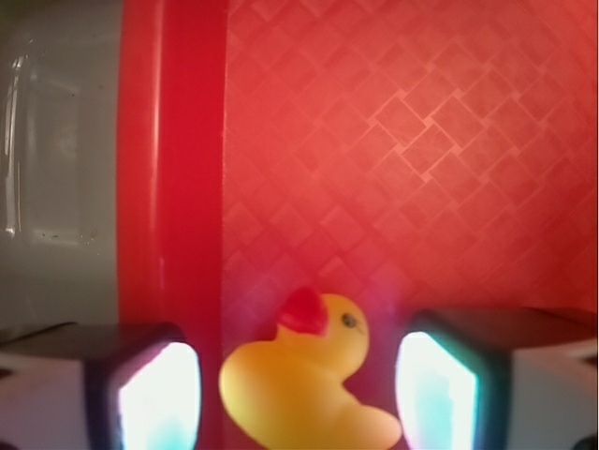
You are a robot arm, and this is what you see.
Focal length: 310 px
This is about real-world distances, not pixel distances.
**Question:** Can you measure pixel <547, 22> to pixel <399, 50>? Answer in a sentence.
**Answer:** The direct distance between pixel <547, 22> and pixel <399, 50> works out to 4.7 centimeters.

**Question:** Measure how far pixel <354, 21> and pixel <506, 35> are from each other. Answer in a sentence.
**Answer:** The actual distance between pixel <354, 21> and pixel <506, 35> is close to 4.3 centimeters.

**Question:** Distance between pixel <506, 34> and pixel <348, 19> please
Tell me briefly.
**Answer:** The Euclidean distance from pixel <506, 34> to pixel <348, 19> measures 4.5 centimeters.

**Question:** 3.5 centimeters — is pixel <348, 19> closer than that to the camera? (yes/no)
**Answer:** no

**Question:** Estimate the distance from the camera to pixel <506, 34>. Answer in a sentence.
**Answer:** Relative to the camera, pixel <506, 34> sits at a depth of 7.8 centimeters.

